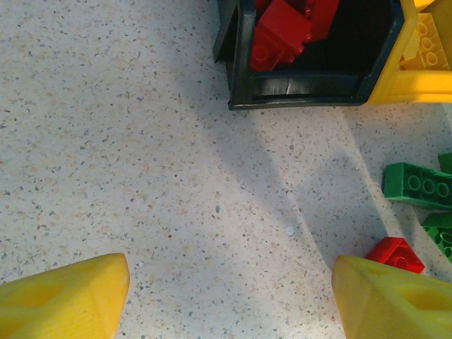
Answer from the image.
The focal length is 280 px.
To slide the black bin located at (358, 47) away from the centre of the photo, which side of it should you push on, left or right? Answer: left
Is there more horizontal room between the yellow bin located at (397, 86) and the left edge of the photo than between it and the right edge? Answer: yes
